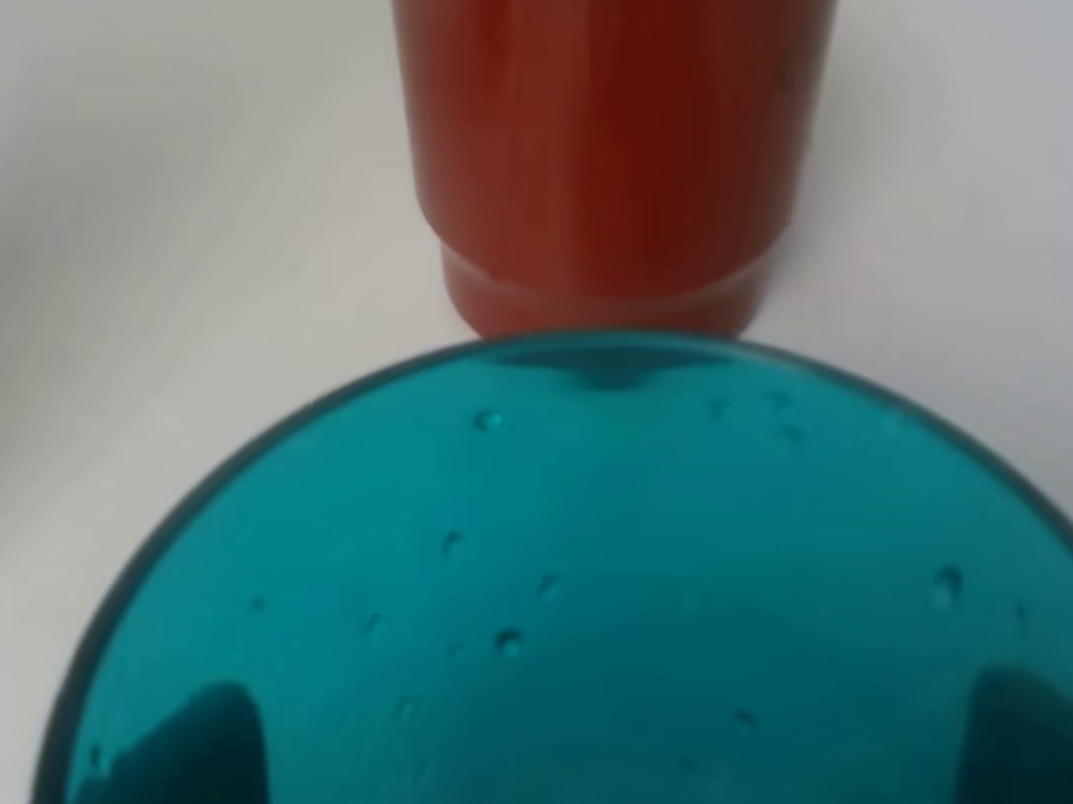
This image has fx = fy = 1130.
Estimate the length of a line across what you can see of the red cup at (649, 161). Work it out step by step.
True span ≈ 7.0 cm
Edges: (415, 161), (799, 161)
Span in the image = 799 − 415 = 384 px
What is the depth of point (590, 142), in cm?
18.3
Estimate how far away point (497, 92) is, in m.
0.182
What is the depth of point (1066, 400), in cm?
22.1
